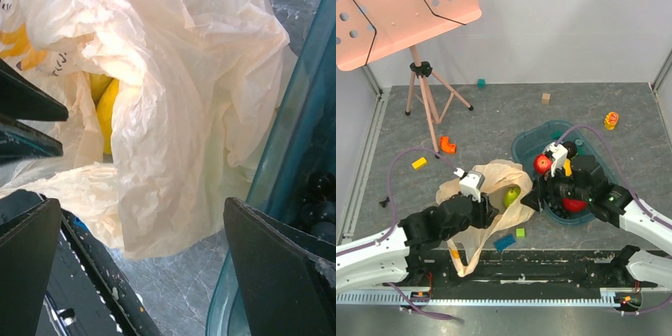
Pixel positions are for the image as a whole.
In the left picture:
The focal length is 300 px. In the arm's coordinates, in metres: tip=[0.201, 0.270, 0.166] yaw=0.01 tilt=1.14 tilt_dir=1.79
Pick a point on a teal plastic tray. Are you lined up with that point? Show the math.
Teal plastic tray: pixel (268, 160)
Going straight down, the gripper lands at: (162, 208)
Gap right in the picture: about 0.057 m
Gap up in the picture: about 0.032 m
Picture right, in the arm's axes = (cos(yaw), sin(yaw)) = (cos(0.01), sin(0.01)) = (1.000, 0.010)
Picture up, in the arm's axes = (-sin(yaw), cos(yaw)) = (-0.010, 1.000)
Move = gap right * picture right + gap up * picture up = 0.057 * (1.000, 0.010) + 0.032 * (-0.010, 1.000) = (0.057, 0.033) m
Goal = tip + move = (0.201, 0.270) + (0.057, 0.033) = (0.258, 0.303) m
Distance to move = sqrt(0.057^2 + 0.033^2) = 0.066 m
Lined up (within 0.02 m)? 0.066 >= 0.02, so no
